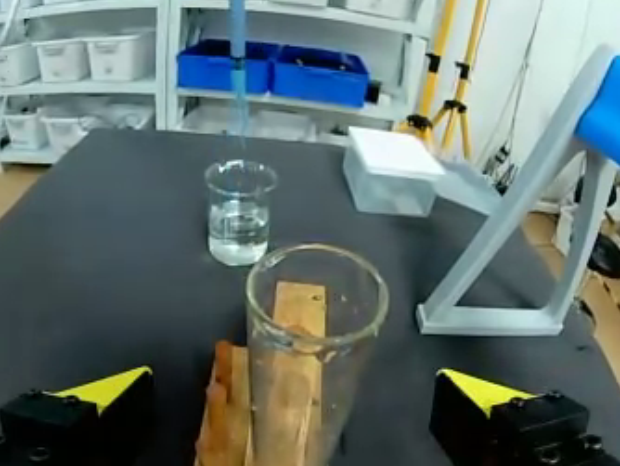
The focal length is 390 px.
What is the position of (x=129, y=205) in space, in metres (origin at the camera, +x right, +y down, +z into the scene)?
(-0.214, -0.033, 0.429)

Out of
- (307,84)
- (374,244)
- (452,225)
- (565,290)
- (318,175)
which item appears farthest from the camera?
(307,84)

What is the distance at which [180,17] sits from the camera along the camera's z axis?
58.63 inches

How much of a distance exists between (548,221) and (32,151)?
3.278 m

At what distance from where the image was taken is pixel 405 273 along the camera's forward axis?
1.297 feet

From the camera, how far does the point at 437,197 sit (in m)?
0.547

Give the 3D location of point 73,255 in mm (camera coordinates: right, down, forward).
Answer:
(-237, 22, 342)

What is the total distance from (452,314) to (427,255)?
0.105 m

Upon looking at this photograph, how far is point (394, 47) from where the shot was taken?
204.8cm

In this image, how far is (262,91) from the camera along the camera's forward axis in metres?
1.630

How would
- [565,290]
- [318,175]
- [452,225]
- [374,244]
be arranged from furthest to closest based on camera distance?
[318,175] > [452,225] > [374,244] > [565,290]

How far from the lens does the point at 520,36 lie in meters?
1.950

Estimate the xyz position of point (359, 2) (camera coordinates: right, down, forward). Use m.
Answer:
(0.211, -0.959, 1.427)

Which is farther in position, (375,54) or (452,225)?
(375,54)

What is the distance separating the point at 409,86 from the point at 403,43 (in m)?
0.257

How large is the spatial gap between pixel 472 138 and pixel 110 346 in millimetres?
2527

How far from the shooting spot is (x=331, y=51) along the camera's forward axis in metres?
2.023

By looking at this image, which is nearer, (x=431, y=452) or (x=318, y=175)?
(x=431, y=452)

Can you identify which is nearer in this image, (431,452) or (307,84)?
(431,452)

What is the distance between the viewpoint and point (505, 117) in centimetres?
226.6

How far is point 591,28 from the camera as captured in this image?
1.877 m

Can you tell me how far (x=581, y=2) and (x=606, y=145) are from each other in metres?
2.704

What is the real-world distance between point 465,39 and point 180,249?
7.240 feet
